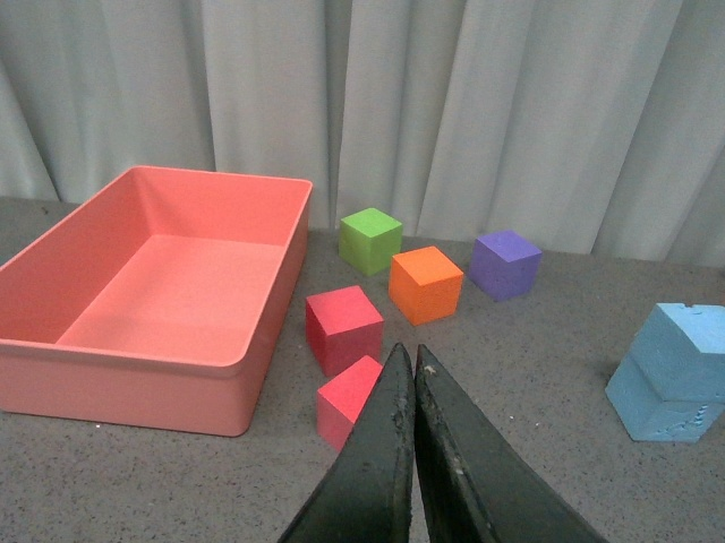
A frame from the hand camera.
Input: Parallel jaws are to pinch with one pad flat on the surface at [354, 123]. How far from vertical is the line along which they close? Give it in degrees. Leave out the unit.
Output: 86
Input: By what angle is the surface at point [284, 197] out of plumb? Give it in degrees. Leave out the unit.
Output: 1
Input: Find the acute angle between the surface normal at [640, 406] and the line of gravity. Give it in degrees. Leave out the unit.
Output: 88
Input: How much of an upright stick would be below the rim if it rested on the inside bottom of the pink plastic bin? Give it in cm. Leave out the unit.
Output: 9.9
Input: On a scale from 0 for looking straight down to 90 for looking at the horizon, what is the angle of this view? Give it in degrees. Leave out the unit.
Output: 56
